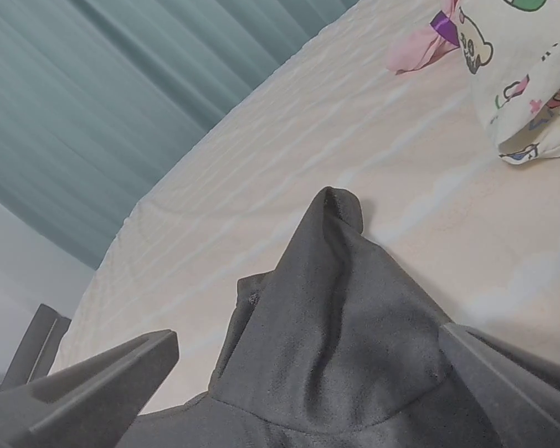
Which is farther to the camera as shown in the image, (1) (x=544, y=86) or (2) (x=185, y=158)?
(2) (x=185, y=158)

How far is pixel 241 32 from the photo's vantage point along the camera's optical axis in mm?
1123

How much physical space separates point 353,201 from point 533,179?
114mm

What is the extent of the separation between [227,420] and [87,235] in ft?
7.506

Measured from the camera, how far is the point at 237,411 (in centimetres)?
17.1

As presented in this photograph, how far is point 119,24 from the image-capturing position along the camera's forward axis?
1.054m

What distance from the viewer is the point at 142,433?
0.734ft

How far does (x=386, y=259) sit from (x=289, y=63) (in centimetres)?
83.9

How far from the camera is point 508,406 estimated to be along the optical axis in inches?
2.01

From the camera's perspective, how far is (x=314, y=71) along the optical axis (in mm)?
541

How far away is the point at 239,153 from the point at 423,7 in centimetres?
42.4

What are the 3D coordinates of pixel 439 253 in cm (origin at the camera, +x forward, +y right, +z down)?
(14.3, 8.6, 1.8)

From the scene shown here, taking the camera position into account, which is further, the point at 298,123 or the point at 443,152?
the point at 298,123

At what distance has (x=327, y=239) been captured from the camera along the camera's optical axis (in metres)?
0.169

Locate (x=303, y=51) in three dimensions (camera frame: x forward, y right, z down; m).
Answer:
(0.780, 0.066, -0.523)

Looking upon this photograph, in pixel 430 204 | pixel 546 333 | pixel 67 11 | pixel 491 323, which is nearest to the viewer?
pixel 546 333

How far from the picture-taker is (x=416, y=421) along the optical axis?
0.100 meters

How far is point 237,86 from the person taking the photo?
4.245 feet

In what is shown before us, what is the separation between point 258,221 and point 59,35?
1.599m

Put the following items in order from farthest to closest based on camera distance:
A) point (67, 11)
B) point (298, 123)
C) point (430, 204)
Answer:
point (67, 11), point (298, 123), point (430, 204)

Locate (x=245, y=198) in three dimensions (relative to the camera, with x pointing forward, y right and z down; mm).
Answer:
(385, -46, -34)

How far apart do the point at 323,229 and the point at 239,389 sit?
0.117 metres

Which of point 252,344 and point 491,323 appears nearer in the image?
point 491,323
